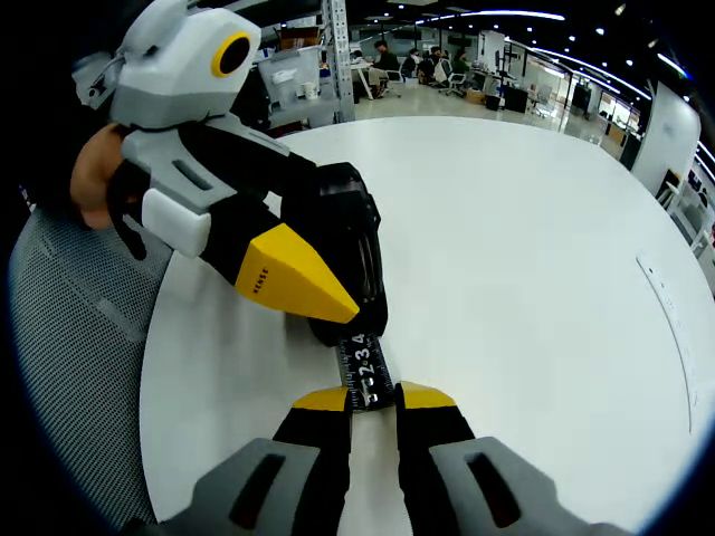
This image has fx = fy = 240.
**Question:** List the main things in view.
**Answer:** Two grippers, a tape measure, a white table, a ruler, office chairs and people

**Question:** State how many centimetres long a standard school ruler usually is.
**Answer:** About 30 centimetres

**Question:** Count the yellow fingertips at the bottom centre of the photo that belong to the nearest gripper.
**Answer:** Two

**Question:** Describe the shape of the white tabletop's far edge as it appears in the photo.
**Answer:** It appears as a wide, rounded curve.

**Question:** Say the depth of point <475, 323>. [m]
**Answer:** About 0.143 meters

